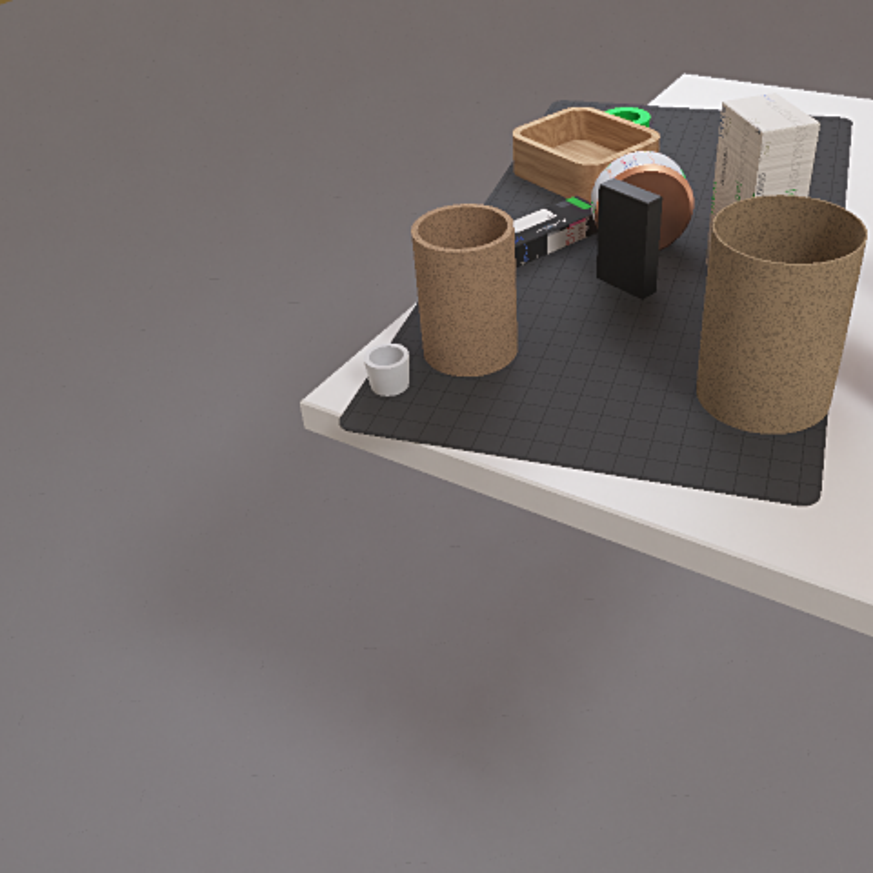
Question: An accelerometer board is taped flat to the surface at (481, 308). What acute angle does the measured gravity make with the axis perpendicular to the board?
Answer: 90°.

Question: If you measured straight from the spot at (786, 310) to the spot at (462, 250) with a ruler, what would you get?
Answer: 22 centimetres.

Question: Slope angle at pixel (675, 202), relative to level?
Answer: 90°.

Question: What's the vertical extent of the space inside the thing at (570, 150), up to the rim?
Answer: 3 centimetres.

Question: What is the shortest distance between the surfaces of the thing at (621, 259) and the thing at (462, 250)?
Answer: 11 centimetres.

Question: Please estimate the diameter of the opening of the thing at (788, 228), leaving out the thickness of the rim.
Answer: 9 centimetres.

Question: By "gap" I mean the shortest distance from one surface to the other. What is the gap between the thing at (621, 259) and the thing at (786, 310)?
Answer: 10 centimetres.

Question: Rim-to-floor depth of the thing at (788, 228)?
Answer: 13 centimetres.

